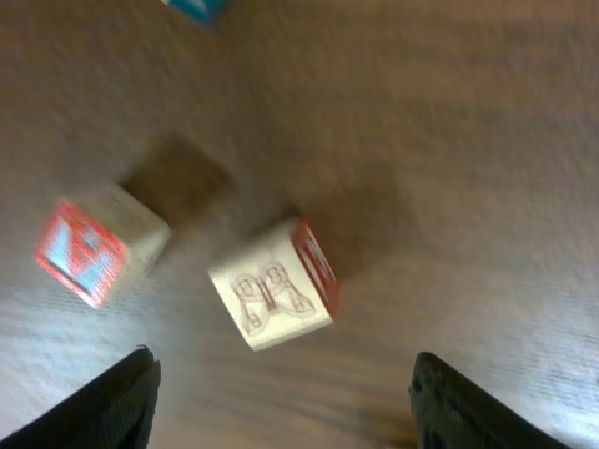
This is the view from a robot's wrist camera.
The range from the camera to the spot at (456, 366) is 15.6 centimeters.
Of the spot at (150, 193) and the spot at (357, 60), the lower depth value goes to the spot at (357, 60).
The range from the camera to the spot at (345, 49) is 13.6 centimeters.
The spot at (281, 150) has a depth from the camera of 14.8 centimeters.
